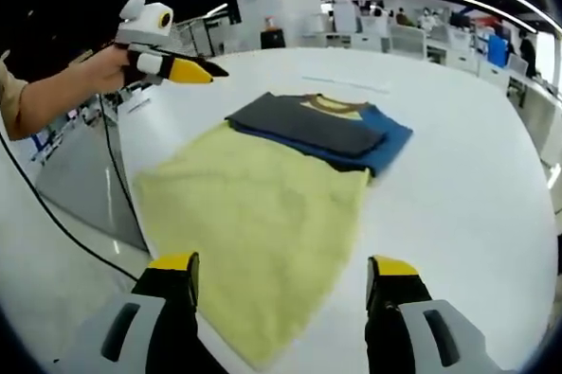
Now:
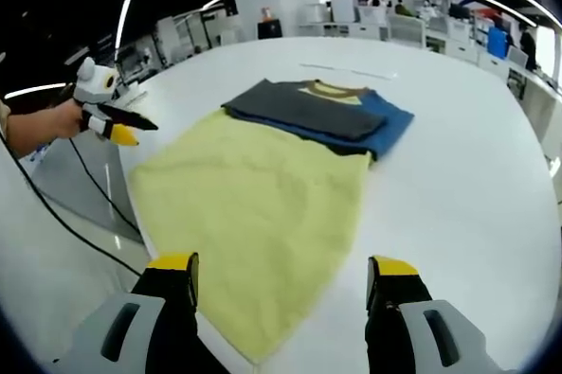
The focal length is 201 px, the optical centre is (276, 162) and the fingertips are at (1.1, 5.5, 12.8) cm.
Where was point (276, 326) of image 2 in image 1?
[276, 332]
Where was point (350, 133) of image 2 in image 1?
[350, 149]
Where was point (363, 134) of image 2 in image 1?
[363, 151]
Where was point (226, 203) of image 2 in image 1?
[228, 214]
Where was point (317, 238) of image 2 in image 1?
[316, 250]
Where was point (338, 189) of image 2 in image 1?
[338, 205]
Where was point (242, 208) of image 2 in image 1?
[243, 220]
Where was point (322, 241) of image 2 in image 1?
[322, 254]
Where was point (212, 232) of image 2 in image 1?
[214, 241]
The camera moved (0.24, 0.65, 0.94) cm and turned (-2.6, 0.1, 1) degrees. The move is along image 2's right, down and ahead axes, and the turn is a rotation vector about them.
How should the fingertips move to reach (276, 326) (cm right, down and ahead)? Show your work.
In image 1: (276, 332)
Lens distortion: too large to triangulate
Depth ≈ 11.1 cm
Right of the camera ≈ 0.0 cm
Down from the camera ≈ 12.0 cm
Offset = (right, down, depth) − fingertips = (0.0, 12.0, 11.1) − (1.1, 5.5, 12.8) = (-1.1, 6.5, -1.7) cm
Is that point where the fingertips would close? no
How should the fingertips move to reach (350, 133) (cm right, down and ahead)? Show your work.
In image 1: (350, 149)
Lens distortion: small
Corrected for the turn = (350, 149) rotated by (2.6, -0.1, -1) degrees = (350, 139)
Shift in y = 139 − 133 = 6 px, too small to triangulate
Depth ≈ 25.3 cm
Right of the camera ≈ 9.8 cm
Down from the camera ≈ -4.0 cm
Offset = (right, down, depth) − fingertips = (9.8, -4.0, 25.3) − (1.1, 5.5, 12.8) = (8.7, -9.5, 12.5) cm
Is that point where the fingertips would close? no
